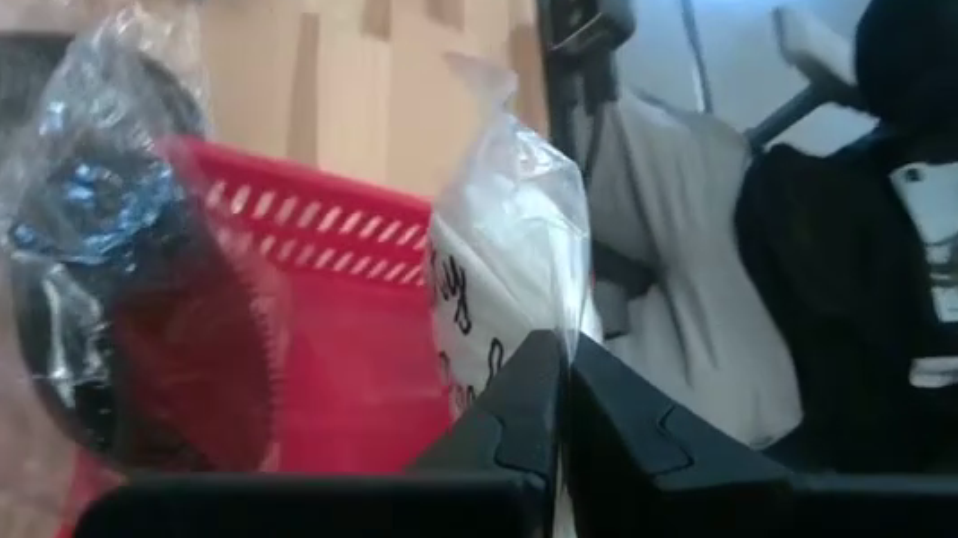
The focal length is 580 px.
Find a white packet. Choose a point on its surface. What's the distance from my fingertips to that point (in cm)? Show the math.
Where the fingertips would meet: at (563, 356), depth ~ 11.0 cm
White packet: at (510, 268), depth ~ 11.3 cm
Ahead = object depth - fingertip depth = 11.3 - 11.0 = 0.3 cm
Right of the fingertips ~ -1.0 cm
Down from the fingertips ~ -1.7 cm
Distance = sqrt(ahead**2 + right**2 + down**2) = sqrt(0.3**2 + (-1.0)**2 + (-1.7)**2) = 2.0 cm
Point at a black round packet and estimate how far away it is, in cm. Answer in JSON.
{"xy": [112, 293], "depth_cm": 11.5}
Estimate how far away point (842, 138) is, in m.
0.877
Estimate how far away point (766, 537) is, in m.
0.038
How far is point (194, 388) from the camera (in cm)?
13.2
